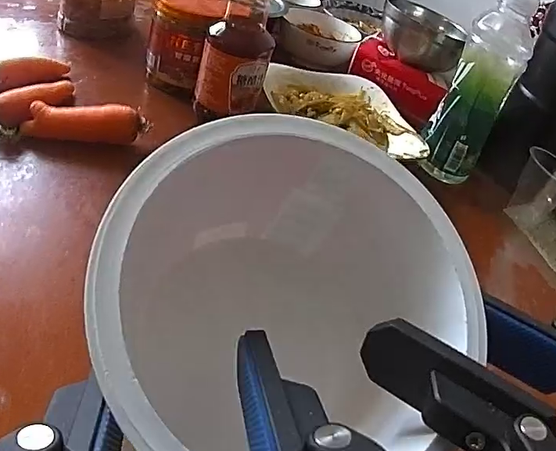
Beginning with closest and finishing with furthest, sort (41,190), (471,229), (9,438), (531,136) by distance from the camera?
(9,438) < (41,190) < (471,229) < (531,136)

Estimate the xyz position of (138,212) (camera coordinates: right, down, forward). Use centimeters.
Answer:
(-3.2, -0.3, 10.7)

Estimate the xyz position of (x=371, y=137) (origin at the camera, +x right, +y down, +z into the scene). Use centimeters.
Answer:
(9.9, -9.0, 49.1)

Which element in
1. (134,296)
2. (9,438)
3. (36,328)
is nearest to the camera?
(9,438)

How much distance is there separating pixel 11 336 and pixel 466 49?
459mm

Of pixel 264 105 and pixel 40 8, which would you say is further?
pixel 40 8

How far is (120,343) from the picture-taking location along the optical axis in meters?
0.091

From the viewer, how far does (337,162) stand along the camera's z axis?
14.5 centimetres

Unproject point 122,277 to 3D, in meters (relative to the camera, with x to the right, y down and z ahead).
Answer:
(-0.034, 0.012, 0.101)

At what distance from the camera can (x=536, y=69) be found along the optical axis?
475 millimetres

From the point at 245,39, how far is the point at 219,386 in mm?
329

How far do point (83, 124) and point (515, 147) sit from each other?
1.565 ft

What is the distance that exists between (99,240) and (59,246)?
219 millimetres

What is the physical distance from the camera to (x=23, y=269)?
0.883 feet

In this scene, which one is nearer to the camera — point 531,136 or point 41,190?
point 41,190

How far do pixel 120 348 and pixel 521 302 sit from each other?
40.7 centimetres

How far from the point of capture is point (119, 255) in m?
0.100

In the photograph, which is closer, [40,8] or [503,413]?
[503,413]

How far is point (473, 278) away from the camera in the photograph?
0.137m

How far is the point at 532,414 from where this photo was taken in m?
0.090

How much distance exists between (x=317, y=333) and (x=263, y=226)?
0.040 meters

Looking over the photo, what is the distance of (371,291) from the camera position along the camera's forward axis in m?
0.156

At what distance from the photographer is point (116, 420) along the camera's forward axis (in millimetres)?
84
